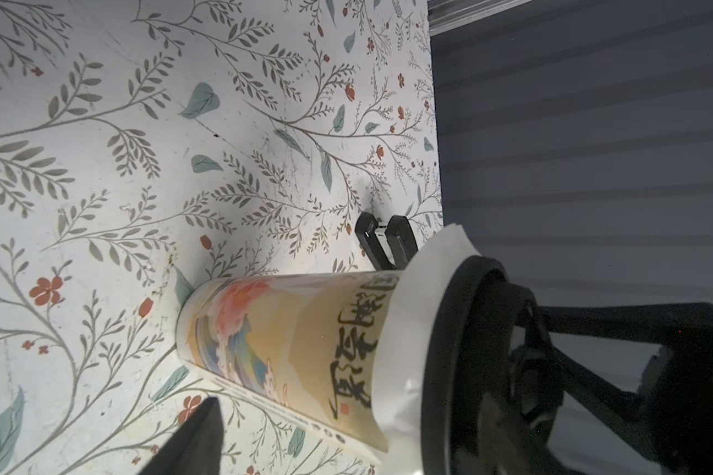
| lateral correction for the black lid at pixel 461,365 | 34 millimetres right |
